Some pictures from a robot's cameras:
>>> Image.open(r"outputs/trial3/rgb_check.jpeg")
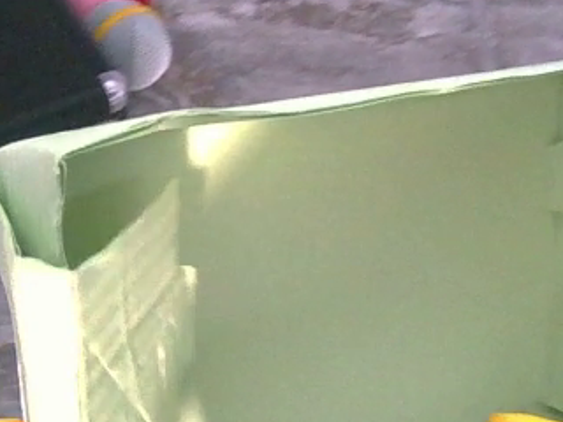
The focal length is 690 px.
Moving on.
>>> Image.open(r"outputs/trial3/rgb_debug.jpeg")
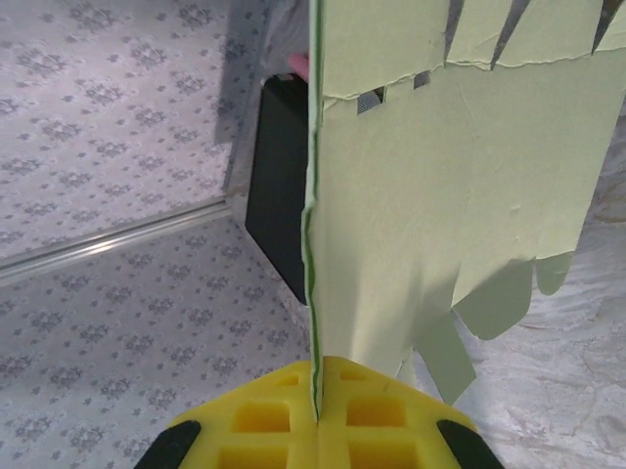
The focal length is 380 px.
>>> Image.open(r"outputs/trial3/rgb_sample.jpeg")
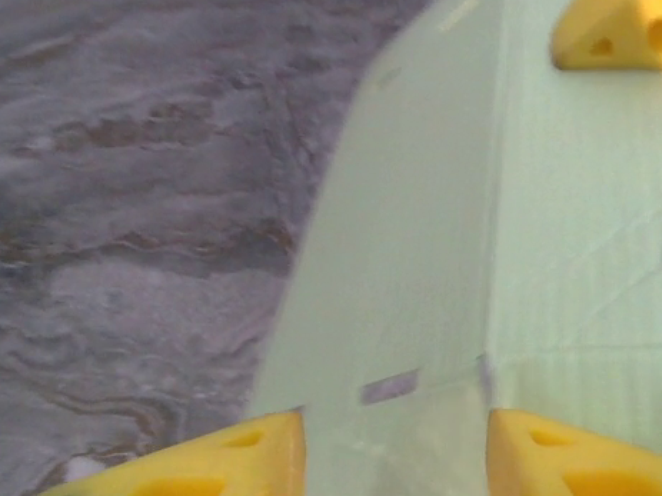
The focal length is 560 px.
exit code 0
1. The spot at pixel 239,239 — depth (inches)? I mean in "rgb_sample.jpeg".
17.0 inches
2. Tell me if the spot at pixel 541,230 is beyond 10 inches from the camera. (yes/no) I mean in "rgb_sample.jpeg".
no
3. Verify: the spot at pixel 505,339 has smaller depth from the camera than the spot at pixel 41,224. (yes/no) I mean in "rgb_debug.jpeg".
yes
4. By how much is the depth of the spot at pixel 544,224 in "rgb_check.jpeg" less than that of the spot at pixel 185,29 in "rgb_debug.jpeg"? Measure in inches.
13.6 inches
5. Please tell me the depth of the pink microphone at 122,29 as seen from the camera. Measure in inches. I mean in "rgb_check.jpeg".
15.4 inches
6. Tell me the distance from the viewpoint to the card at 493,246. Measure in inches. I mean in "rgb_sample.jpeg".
4.3 inches
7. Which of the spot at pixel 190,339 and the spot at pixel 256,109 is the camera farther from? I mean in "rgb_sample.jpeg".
the spot at pixel 256,109
